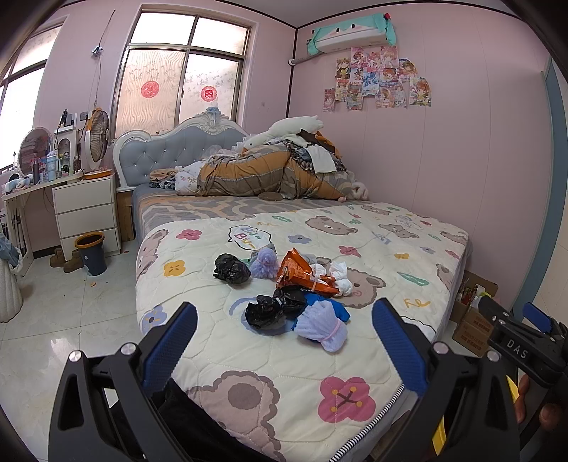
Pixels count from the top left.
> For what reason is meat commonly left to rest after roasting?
Resting allows the juices to redistribute, so that less liquid is lost when the meat is carved.
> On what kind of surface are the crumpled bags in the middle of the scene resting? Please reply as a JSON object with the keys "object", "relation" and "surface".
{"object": "crumpled bags", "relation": "on", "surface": "pale surface with a cartoon print"}
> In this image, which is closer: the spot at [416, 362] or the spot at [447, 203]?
the spot at [416, 362]
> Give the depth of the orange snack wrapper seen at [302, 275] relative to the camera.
about 41.6 centimeters
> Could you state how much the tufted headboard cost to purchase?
The price of the headboard cannot be determined from the photo.
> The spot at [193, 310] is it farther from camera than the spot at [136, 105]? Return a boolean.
false
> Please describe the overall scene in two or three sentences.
The photo shows a bedroom with pink walls, a tall window and a bed with a tufted headboard and piled bedding. In the foreground, several crumpled bags lie on a large surface with a cartoon print, and black and blue robotic parts are visible along the lower edge. A vanity area with mirrors and drawers stands on the left.
